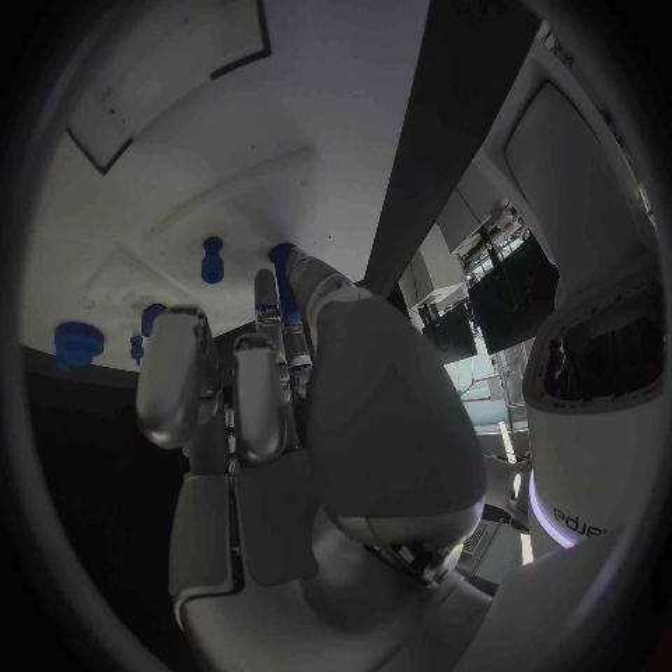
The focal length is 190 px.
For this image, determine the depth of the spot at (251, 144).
Looks like 64 mm.

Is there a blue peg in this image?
Yes

